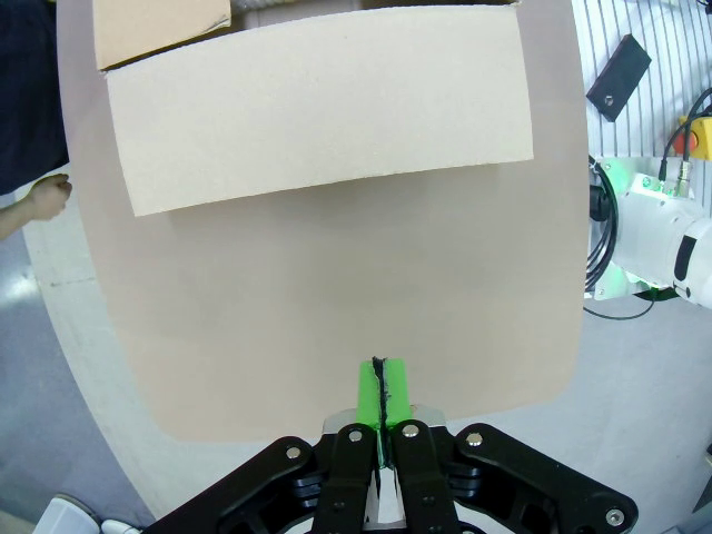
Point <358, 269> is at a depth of 0.439 m.
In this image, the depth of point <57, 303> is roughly 1.356 m.
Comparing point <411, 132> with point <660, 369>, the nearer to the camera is point <411, 132>.
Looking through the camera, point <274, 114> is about 0.284 m away.
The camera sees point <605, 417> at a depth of 1.492 m.
